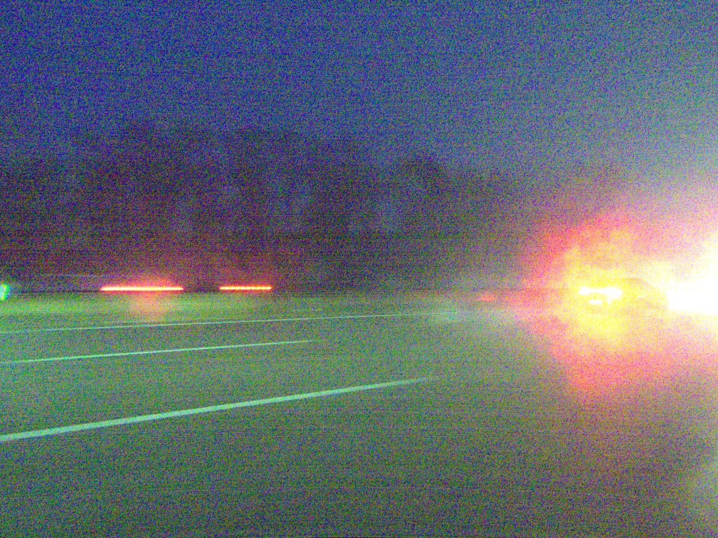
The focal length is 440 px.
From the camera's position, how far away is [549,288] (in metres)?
21.3

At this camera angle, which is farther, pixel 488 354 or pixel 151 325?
pixel 151 325

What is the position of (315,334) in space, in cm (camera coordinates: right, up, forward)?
(-97, -140, 975)

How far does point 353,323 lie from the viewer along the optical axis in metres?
12.0

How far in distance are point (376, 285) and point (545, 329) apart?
6488mm

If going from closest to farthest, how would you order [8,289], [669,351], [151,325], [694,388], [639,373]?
[694,388] → [639,373] → [669,351] → [151,325] → [8,289]

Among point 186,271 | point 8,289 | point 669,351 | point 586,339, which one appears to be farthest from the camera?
point 186,271

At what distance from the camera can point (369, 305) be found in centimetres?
1584

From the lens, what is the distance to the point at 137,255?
36.6 m

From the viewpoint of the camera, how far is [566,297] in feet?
55.6

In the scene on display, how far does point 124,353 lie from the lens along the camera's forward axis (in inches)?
292

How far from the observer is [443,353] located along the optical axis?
7982 mm

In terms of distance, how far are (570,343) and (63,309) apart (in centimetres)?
1226

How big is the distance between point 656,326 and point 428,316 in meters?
6.52

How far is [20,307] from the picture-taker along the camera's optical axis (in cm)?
1079

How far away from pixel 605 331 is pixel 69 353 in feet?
38.9

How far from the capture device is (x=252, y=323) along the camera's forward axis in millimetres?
11300

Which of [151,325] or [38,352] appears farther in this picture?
[151,325]

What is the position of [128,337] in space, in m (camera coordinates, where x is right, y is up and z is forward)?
(-4.62, -1.31, 8.79)

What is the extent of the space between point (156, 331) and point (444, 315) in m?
8.31

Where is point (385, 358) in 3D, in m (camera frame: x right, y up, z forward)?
(0.45, -1.46, 7.48)

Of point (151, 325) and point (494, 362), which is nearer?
point (494, 362)

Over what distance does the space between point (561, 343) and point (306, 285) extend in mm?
8190
